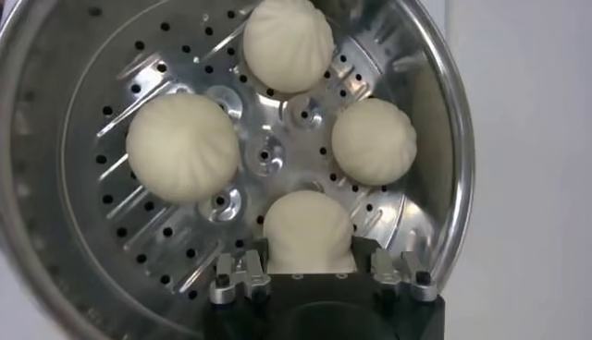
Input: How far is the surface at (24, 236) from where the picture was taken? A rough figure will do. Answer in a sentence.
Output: That's 15 centimeters.
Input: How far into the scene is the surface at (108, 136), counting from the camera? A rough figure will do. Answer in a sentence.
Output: The depth is 22 centimeters.
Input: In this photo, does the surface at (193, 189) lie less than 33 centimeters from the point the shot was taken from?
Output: yes
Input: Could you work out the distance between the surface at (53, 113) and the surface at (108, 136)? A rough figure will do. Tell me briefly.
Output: Close to 3 centimeters.
